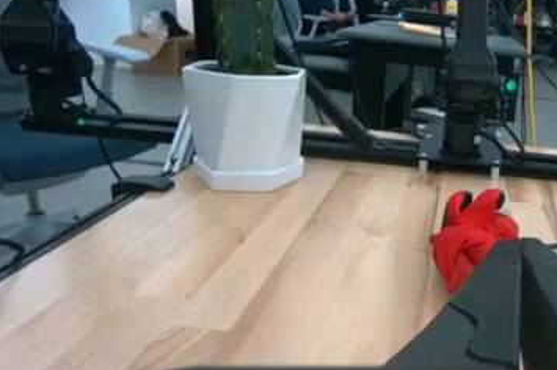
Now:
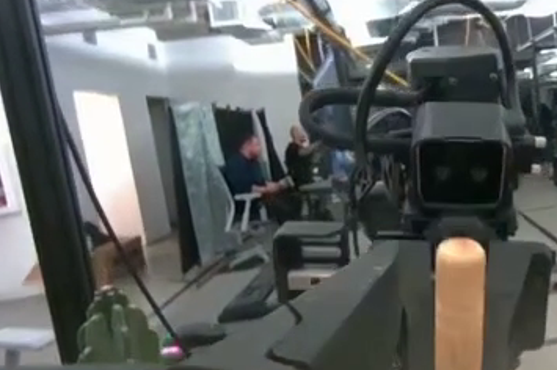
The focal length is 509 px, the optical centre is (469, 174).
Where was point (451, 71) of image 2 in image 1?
moved
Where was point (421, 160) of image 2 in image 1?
moved
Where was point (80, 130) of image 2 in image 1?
out of view
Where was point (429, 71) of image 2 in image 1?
moved
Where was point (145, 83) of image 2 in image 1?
out of view
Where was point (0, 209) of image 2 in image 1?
out of view
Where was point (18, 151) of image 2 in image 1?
out of view
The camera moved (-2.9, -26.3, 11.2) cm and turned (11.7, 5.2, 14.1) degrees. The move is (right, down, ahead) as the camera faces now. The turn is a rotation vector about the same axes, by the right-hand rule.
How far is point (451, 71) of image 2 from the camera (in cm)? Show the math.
Match in image 1: it moved, so can't triangulate
Estimated depth ≈ 29.8 cm
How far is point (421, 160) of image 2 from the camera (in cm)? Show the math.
Match in image 1: it moved, so can't triangulate
Estimated depth ≈ 24.9 cm
